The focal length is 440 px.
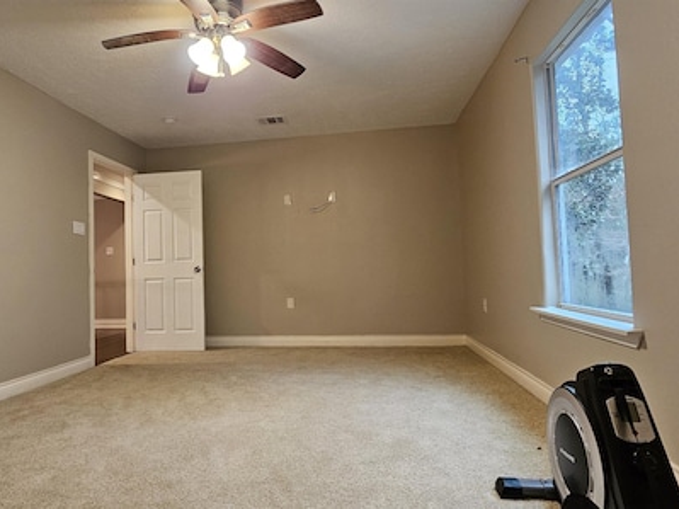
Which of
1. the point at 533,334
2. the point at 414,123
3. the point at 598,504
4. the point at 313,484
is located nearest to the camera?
the point at 598,504

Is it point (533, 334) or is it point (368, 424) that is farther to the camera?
point (533, 334)

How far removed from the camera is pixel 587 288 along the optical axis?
2.31m

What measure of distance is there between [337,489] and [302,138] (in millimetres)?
3852

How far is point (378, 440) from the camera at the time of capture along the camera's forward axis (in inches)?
82.1

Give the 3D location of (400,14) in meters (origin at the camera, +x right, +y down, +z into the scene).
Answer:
(0.33, -1.39, 2.59)

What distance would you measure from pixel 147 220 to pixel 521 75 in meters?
3.70

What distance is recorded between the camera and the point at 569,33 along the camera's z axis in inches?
89.4

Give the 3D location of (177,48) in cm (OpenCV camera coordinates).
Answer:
(-106, -135, 273)

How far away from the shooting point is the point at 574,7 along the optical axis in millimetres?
2128

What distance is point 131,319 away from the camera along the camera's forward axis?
14.8ft

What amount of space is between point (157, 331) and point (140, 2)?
3.26 metres

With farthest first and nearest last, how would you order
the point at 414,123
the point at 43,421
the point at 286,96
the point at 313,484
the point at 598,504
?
the point at 414,123 > the point at 286,96 > the point at 43,421 > the point at 313,484 > the point at 598,504

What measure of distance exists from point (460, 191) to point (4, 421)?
4.27 meters

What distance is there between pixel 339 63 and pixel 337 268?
2.20 m

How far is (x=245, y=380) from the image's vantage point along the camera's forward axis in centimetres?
318

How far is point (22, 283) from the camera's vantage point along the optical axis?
2.90 meters

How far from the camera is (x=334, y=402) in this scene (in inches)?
105

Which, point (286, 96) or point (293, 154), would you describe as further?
point (293, 154)

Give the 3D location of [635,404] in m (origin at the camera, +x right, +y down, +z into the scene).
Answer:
(0.74, 0.38, 1.22)

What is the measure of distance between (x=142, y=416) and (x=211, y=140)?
3.23 m

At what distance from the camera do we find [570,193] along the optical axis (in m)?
2.42
